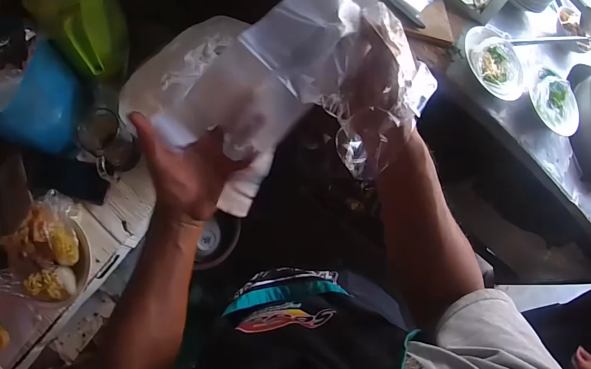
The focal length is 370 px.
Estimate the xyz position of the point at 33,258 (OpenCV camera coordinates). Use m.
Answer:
(-0.410, 0.127, 0.480)

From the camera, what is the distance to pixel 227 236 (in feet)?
4.168

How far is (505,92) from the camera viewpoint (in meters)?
0.731

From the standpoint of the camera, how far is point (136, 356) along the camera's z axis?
37.5 centimetres

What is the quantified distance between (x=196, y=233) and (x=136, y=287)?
0.318 ft

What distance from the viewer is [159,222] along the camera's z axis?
1.317 ft

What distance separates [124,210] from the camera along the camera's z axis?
0.606 m

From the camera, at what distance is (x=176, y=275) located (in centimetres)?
40.8

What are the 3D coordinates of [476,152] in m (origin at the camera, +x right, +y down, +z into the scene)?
(0.464, -0.072, 0.864)

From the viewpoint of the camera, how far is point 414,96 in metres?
0.341

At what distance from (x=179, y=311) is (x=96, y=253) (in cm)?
28.2

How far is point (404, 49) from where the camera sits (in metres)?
0.344

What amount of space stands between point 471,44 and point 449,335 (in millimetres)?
626

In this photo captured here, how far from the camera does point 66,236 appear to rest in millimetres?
495

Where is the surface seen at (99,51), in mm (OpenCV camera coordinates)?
(-304, -214, 505)
